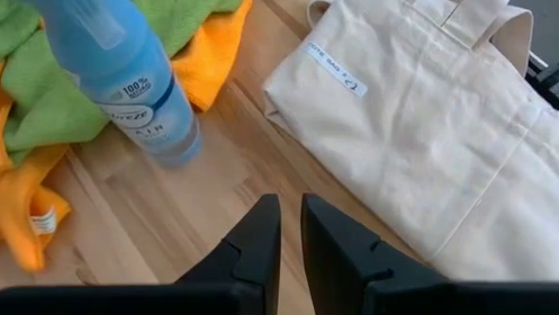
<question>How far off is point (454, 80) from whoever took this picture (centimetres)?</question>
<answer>34 centimetres or so.</answer>
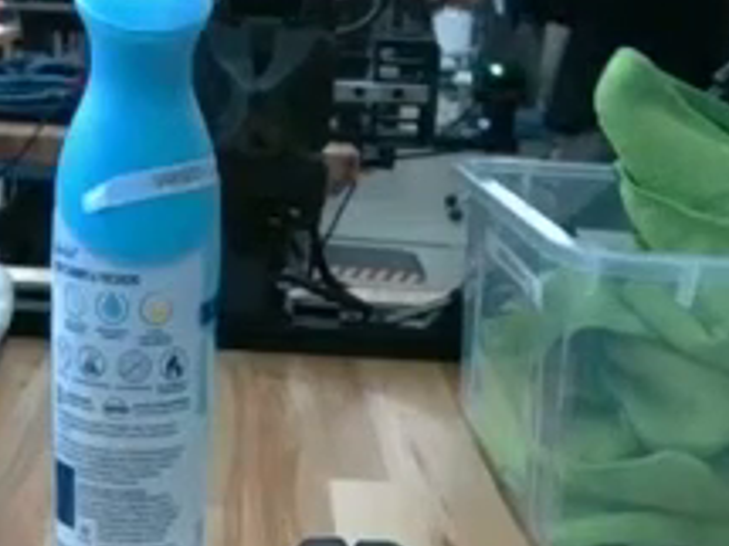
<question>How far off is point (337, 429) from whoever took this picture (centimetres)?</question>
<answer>64 centimetres or so.</answer>
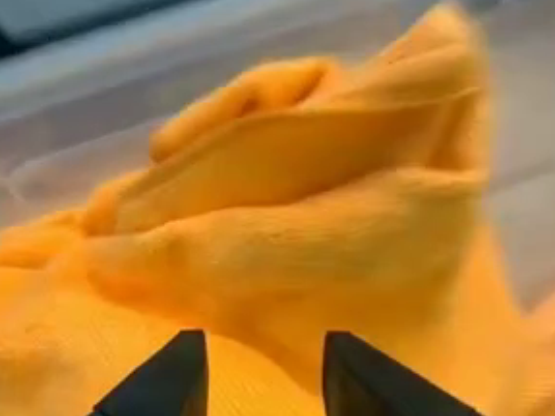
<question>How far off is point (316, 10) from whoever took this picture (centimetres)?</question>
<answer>34 centimetres or so.</answer>
